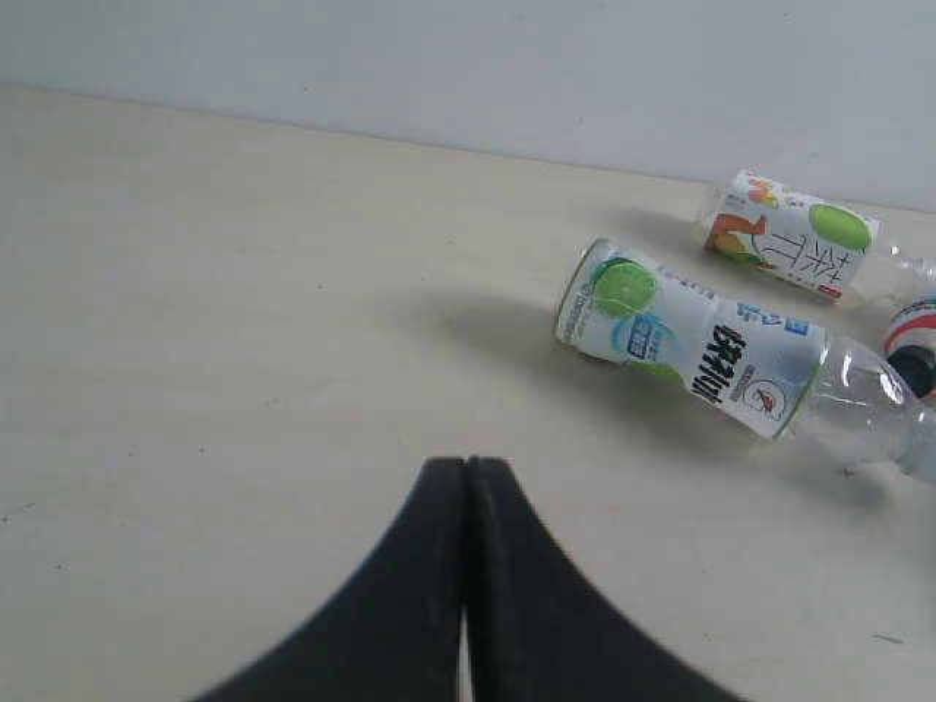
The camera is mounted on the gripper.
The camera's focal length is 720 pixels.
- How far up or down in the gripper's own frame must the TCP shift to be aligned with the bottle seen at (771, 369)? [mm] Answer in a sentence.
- You'd move 84 millimeters down.
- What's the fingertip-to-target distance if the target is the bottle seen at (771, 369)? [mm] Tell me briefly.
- Looks like 299 millimeters.
